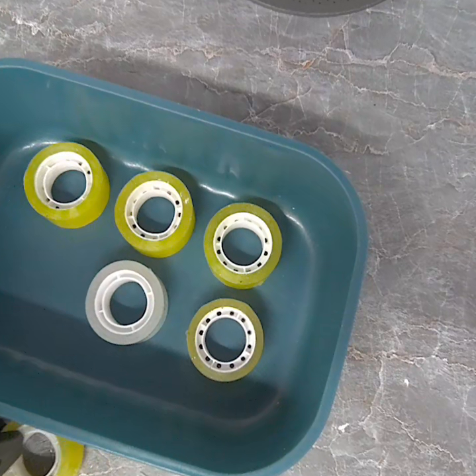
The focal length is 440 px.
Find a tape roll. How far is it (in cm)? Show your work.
Position in the image: (58, 159)
Edges: (37, 154), (98, 216)
Span in pixels = sqrt((98 - 37)^2 + (216 - 154)^2) = 87 px
Actual span ≈ 5.3 cm
Distance from the camera = focal length * actual span / span in pixels = 440 * 5.3 / 87 = 26.8 cm
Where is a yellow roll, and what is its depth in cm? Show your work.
Position in the image: (239, 216)
Edges: (242, 202), (242, 288)
Span in pixels = 288 - 202 = 86 px
Actual span ≈ 5.0 cm
Distance from the camera = focal length * actual span / span in pixels = 440 * 5.0 / 86 = 25.6 cm
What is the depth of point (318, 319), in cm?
26.5
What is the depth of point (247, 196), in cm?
29.3
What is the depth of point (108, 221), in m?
0.292
